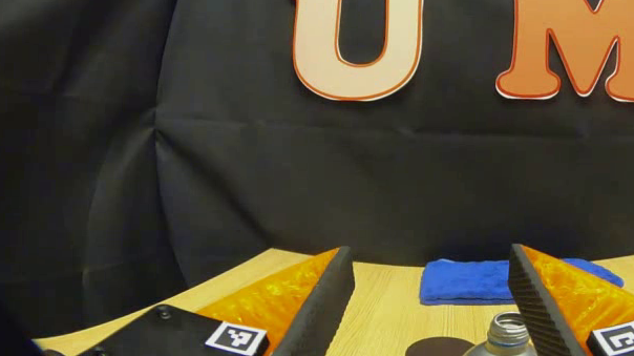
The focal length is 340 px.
depth excess of the surface at 224,87 over the surface at 611,178: 10 inches.
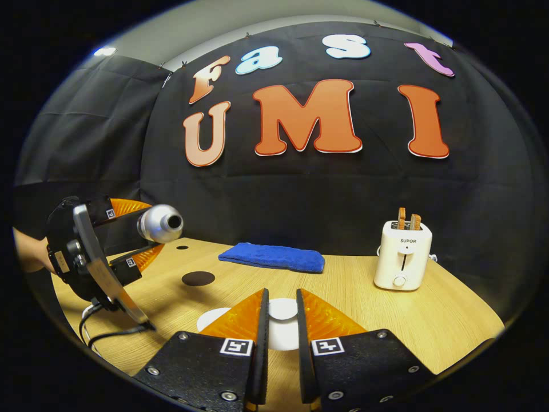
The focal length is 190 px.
depth excess of the surface at 197,198 over the cream toaster near 402,255: 20 inches.
